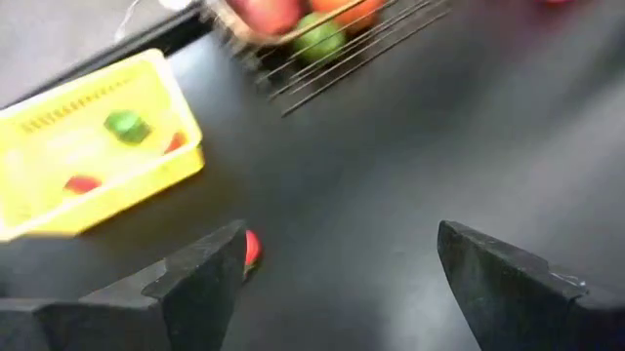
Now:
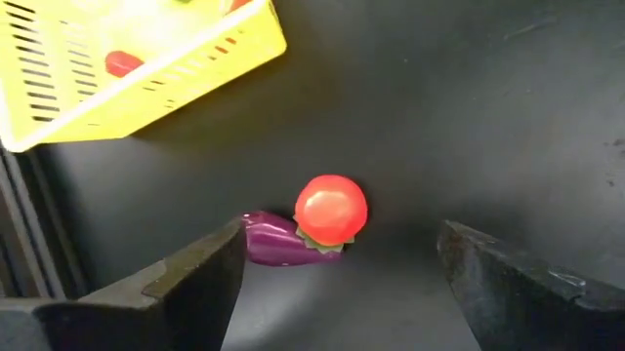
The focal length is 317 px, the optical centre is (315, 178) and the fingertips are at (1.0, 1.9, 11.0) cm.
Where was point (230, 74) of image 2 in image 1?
[160, 186]
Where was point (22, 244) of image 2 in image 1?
out of view
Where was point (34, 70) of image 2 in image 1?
[16, 187]
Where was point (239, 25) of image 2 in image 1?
[177, 159]
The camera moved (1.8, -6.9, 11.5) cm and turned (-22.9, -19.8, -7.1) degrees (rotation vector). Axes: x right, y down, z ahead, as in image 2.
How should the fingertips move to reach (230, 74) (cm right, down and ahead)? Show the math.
In image 1: (160, 186)
Lens distortion: small
Without the rotation = (160, 186) rotated by (22.9, 19.8, 7.1) degrees = (282, 46)
Shift in x = 282 − 230 = 52 px
Pixels from centre = 282 − 315 = -33 px
Depth = (focal length × move right − pixels from centre × move ahead) ÷ shift = (317 × 1.8 − (-33) × 11.5) ÷ 52 = (570.6 − (-379.5)) ÷ 52 = 950.1 ÷ 52 = 18.3 cm
Right of the camera = (x − centre x) × depth ÷ focal length = (230 − 315) × 18.3 ÷ 317 = -4.9 cm
Down from the camera = (y − centre y) × depth ÷ focal length = (74 − 178) × 18.3 ÷ 317 = -6.0 cm
From the fingertips = (right, down, depth) − fingertips = (-4.9, -6.0, 18.3) − (1.0, 1.9, 11.0) = (-5.9, -7.9, 7.3) cm
Between the fingers? no
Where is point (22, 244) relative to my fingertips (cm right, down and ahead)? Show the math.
In image 1: out of view, so can't triangulate
Depth ≈ 21.5 cm
Right of the camera ≈ -20.1 cm
Down from the camera ≈ 4.5 cm
From the fingertips = (right, down, depth) − fingertips = (-20.1, 4.5, 21.5) − (1.0, 1.9, 11.0) = (-21.1, 2.6, 10.5) cm
Between the fingers? no
